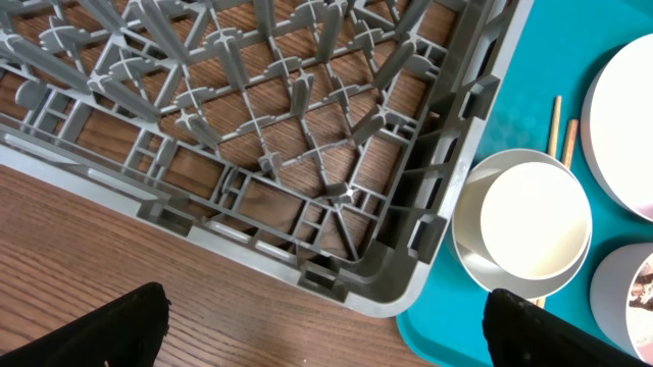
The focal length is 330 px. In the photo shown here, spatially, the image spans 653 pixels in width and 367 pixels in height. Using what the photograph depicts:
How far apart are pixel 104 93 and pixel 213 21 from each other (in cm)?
13.0

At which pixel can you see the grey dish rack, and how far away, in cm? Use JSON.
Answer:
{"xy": [409, 254], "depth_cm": 21.2}

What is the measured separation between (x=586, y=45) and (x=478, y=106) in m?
0.208

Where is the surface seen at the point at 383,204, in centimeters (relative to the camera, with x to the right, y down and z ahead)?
(4.8, 1.7, 28.6)

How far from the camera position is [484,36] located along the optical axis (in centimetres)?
24.0

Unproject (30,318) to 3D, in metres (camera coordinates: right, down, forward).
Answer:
(-0.227, 0.102, 0.251)

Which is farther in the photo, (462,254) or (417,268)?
(462,254)

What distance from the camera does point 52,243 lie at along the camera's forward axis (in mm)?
259

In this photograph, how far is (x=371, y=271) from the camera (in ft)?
0.801

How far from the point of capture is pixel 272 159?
19.6 centimetres

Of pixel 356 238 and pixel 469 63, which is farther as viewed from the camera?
pixel 356 238

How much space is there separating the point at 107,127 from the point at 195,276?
0.463 ft

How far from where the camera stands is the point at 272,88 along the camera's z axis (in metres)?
0.287

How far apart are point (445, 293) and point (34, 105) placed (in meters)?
0.369

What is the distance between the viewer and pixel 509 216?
21.7cm

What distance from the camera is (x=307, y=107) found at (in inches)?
10.05

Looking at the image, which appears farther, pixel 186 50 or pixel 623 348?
pixel 623 348

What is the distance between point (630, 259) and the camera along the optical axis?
0.285m
